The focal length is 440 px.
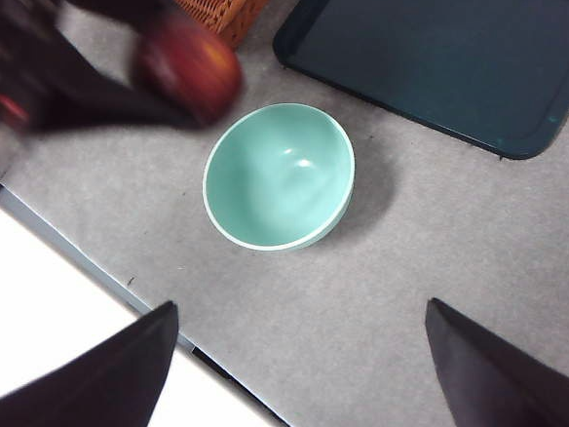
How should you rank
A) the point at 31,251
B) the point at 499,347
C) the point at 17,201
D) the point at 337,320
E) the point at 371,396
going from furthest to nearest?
the point at 17,201, the point at 31,251, the point at 337,320, the point at 371,396, the point at 499,347

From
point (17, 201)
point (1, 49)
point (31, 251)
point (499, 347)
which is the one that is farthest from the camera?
point (17, 201)

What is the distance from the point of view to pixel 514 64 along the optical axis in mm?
353

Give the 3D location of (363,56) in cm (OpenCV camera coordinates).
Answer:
(7.3, -14.6, 40.3)

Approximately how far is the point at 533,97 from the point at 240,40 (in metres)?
0.280

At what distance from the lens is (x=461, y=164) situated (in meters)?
0.343

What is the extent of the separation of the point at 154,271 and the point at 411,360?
0.230 metres

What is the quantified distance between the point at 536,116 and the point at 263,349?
0.278 m

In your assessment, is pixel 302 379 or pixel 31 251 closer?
pixel 302 379

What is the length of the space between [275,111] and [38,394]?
0.985 feet

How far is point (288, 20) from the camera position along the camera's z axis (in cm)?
44.3

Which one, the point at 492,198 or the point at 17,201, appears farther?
the point at 17,201

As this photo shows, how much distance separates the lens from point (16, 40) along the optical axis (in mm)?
179

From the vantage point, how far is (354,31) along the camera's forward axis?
1.362ft

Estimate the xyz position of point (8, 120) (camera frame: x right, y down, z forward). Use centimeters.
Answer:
(-11.6, -3.9, 19.0)

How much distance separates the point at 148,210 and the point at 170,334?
0.324m

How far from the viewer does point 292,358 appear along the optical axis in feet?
1.101

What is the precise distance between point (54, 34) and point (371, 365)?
0.903 feet

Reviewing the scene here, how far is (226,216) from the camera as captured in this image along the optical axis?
349 mm

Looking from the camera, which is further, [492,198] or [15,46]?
[492,198]

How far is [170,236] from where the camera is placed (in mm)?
407

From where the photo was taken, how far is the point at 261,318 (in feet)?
1.161

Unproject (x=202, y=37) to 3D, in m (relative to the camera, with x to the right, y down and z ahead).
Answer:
(-0.038, -0.081, 0.204)
